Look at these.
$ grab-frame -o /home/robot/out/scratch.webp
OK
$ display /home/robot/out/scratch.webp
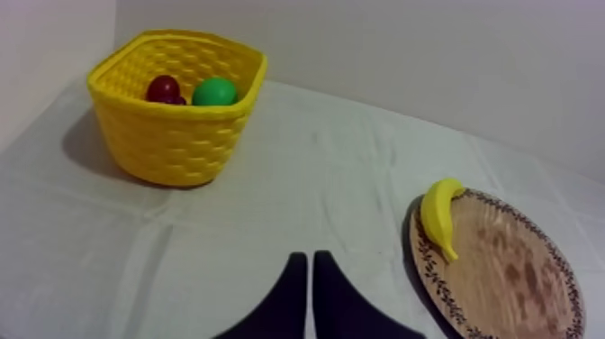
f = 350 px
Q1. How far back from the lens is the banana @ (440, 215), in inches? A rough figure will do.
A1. 15 in.

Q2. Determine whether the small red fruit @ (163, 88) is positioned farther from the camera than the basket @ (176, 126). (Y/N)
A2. Y.

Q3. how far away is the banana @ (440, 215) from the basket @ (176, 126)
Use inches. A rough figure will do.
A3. 12 in.

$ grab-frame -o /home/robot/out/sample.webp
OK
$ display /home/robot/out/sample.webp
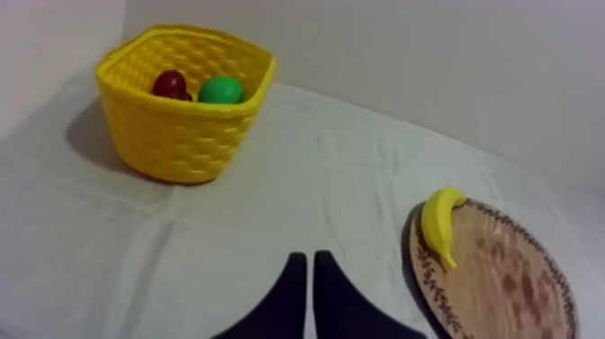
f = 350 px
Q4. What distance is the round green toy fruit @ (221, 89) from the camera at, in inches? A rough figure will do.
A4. 16 in.

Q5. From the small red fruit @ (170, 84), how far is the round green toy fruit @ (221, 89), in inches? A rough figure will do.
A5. 3 in.

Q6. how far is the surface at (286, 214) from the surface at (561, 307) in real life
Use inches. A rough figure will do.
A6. 15 in.

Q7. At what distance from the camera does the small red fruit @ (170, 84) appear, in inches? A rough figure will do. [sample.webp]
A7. 16 in.

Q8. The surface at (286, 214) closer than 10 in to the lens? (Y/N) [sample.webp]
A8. N.

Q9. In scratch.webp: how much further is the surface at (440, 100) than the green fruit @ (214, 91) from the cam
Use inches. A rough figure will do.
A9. 9 in.

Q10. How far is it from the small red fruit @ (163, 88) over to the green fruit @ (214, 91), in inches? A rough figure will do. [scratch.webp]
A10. 3 in.

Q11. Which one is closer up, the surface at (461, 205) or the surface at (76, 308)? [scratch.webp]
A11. The surface at (76, 308).

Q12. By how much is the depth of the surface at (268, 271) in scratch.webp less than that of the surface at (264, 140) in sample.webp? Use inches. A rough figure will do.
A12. 7 in.

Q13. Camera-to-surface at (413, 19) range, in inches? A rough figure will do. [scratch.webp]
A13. 21 in.

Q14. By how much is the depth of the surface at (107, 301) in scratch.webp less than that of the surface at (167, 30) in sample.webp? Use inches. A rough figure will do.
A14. 7 in.

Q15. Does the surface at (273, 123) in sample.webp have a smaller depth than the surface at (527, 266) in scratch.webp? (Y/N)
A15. N.

